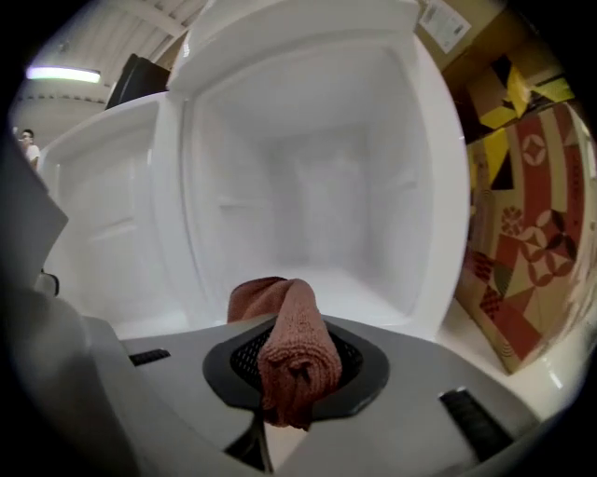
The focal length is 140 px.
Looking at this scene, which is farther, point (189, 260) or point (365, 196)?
point (365, 196)

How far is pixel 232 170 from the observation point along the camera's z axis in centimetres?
18.5

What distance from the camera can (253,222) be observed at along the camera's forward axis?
9.13 inches

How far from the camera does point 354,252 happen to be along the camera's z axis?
0.867 feet

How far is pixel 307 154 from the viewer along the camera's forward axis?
254 millimetres

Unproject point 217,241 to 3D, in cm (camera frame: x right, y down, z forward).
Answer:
(-10.5, 0.4, 16.5)

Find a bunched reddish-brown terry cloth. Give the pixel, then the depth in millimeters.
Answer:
(293, 344), 50 millimeters

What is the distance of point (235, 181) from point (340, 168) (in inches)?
7.35

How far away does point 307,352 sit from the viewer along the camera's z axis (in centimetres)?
4.8

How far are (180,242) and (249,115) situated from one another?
0.686ft

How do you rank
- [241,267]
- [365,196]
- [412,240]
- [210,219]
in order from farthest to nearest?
[365,196] > [241,267] > [210,219] > [412,240]

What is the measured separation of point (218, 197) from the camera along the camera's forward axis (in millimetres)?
164

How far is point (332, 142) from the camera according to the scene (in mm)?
237

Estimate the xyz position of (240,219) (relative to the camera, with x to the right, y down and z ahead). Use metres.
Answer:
(-0.090, -0.029, 0.203)

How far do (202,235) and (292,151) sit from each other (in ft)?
0.748

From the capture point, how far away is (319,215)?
272 mm

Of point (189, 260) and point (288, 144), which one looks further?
point (288, 144)

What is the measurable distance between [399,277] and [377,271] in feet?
0.207

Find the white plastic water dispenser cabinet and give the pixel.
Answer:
[326,214]
